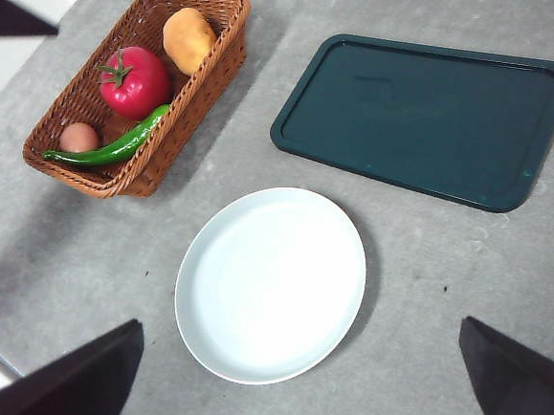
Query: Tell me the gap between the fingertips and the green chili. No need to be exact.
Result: About 43 centimeters straight-line.
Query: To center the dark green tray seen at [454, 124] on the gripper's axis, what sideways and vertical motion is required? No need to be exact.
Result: 15 centimeters to the right and 1 centimeter up.
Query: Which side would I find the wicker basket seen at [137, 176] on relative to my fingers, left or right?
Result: I'd say left.
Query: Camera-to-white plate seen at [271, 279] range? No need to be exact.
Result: Maybe 41 centimeters.
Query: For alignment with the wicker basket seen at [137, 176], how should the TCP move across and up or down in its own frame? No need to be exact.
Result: It's 18 centimeters to the left and 4 centimeters down in the gripper's frame.
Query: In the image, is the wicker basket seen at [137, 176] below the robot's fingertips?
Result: No.
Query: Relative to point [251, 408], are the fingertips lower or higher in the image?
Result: In the image, the fingertips appear higher than point [251, 408].
